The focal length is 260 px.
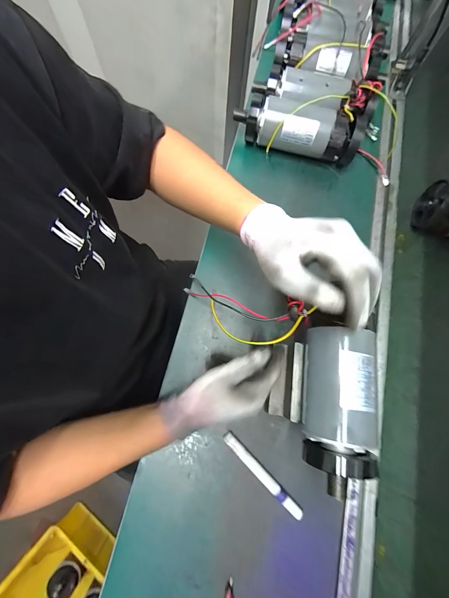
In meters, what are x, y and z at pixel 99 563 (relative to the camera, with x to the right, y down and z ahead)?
(-0.391, 0.830, 0.820)

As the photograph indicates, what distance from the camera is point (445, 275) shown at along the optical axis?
0.499 meters

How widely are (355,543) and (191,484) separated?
24.0cm

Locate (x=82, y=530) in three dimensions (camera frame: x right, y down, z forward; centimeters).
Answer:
(-49.9, 81.7, 91.9)

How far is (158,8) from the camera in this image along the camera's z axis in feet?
2.848

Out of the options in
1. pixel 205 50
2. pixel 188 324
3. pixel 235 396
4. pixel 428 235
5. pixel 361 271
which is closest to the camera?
pixel 361 271

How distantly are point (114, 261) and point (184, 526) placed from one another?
378 millimetres

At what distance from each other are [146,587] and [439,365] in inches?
23.20

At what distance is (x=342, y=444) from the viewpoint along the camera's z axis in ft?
0.879

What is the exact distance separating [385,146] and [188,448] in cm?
71.8

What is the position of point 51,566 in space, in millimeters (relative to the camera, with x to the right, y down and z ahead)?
(-707, 1097, 1069)

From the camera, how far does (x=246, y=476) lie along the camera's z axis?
14.85 inches

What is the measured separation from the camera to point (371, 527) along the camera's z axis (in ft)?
1.211

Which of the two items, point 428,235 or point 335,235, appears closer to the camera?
point 335,235

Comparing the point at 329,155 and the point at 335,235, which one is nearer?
the point at 335,235

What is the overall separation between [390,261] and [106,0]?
1240mm

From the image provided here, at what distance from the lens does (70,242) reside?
26.8 cm

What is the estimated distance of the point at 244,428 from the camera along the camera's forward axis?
0.396 metres

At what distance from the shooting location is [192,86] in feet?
3.303

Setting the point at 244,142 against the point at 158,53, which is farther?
the point at 158,53

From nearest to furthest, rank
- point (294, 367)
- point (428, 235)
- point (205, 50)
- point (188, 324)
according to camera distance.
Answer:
point (294, 367) < point (188, 324) < point (428, 235) < point (205, 50)

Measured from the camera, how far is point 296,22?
0.569 metres

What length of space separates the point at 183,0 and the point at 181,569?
54.88 inches
